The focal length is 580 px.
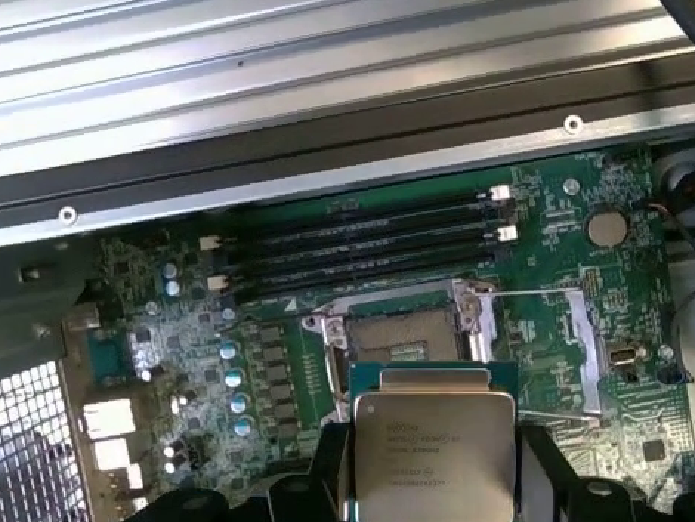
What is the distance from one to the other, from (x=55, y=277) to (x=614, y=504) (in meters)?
0.231

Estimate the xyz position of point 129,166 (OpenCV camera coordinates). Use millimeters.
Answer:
(-58, -25, 161)

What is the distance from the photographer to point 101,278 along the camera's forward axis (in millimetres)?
323

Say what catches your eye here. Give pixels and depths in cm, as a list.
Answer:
- small square silver-topped cpu (432,459): 13.7 cm

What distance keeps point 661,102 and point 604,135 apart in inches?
0.67

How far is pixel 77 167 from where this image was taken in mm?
163

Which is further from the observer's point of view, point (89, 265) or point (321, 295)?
point (321, 295)

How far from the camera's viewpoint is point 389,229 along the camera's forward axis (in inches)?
11.95

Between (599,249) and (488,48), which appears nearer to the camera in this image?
(599,249)

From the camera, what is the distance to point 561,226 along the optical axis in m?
0.298

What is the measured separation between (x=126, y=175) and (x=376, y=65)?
0.202m

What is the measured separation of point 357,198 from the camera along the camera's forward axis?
0.307 metres

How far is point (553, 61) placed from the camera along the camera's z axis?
314 millimetres

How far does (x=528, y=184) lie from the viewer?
29.9 cm

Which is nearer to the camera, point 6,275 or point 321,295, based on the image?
point 6,275

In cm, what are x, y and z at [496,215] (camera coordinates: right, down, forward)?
(7.5, -2.3, 28.8)

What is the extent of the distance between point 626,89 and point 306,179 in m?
0.087

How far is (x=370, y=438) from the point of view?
13.9 centimetres
